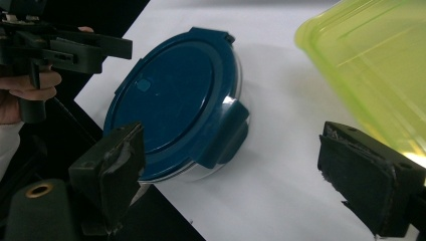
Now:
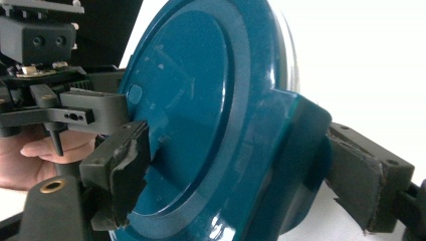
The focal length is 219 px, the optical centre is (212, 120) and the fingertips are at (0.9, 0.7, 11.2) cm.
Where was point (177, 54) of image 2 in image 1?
[180, 70]
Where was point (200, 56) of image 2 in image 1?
[195, 74]
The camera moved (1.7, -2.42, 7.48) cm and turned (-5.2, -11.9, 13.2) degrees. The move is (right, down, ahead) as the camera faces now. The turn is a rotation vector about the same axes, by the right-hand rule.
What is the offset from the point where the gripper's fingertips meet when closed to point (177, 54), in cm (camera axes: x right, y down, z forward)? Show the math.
Match in image 1: (180, 70)
Lens distortion: small
Without the rotation = (180, 70) rotated by (5.2, 11.9, -13.2) degrees = (212, 53)
Parallax in x = 212 − 177 = 35 px
Pixels from centre = 212 − 212 = 0 px
Depth = (focal length × move right − pixels from centre × move ahead) / parallax = (219 × 1.7 − 0 × 7.48) / 35 = (372.3 − 0) / 35 = 372.3 / 35 = 10.6 cm
Right of the camera = (x − centre x) × depth / focal length = (177 − 212) × 10.6 / 219 = -1.7 cm
Down from the camera = (y − centre y) × depth / focal length = (54 − 120) × 10.6 / 219 = -3.2 cm
Offset = (right, down, depth) − fingertips = (-1.7, -3.2, 10.6) − (0.9, 0.7, 11.2) = (-2.6, -3.9, -0.6) cm
Between the fingers? no
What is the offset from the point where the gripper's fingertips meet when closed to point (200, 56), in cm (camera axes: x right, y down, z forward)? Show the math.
Match in image 1: (195, 74)
Lens distortion: small
Without the rotation = (195, 74) rotated by (5.2, 11.9, -13.2) degrees = (228, 53)
Parallax in x = 228 − 200 = 28 px
Pixels from centre = 228 − 212 = 16 px
Depth = (focal length × move right − pixels from centre × move ahead) / parallax = (219 × 1.7 − 16 × 7.48) / 28 = (372.3 − 119.68) / 28 = 252.62 / 28 = 9.0 cm
Right of the camera = (x − centre x) × depth / focal length = (200 − 212) × 9.0 / 219 = -0.5 cm
Down from the camera = (y − centre y) × depth / focal length = (56 − 120) × 9.0 / 219 = -2.6 cm
Offset = (right, down, depth) − fingertips = (-0.5, -2.6, 9.0) − (0.9, 0.7, 11.2) = (-1.4, -3.3, -2.2) cm
Between the fingers? no
